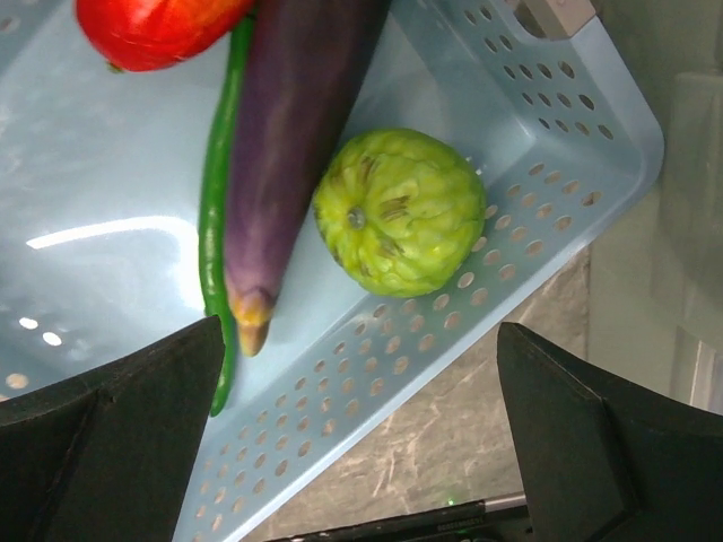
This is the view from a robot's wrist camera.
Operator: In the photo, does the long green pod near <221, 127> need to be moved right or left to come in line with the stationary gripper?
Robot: right
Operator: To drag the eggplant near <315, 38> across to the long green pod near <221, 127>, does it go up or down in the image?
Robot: down
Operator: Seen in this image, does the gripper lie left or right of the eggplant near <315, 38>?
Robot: right
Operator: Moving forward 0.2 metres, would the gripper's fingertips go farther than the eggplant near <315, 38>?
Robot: Yes.
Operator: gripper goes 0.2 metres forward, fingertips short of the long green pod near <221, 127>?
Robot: No.
